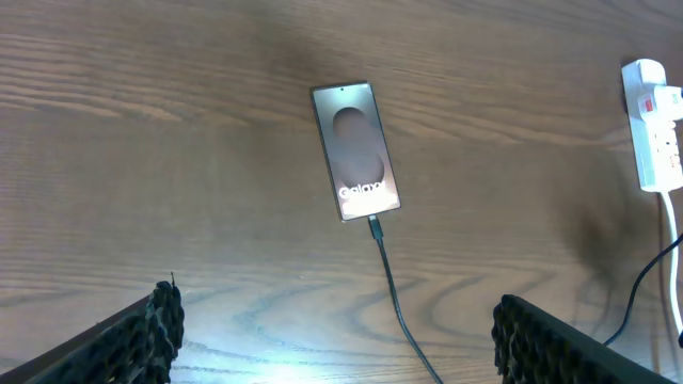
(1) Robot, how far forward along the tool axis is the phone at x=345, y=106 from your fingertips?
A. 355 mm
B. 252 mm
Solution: A.
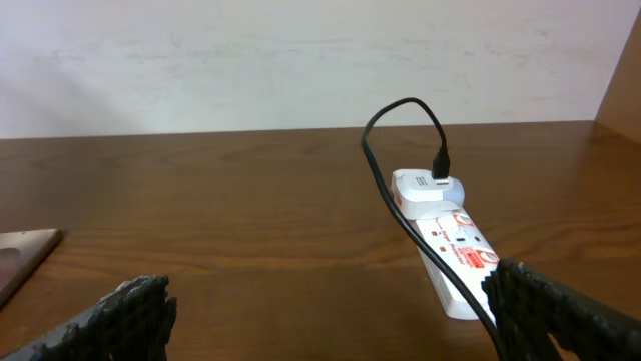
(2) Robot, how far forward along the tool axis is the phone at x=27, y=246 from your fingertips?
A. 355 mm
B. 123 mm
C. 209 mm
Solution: C.
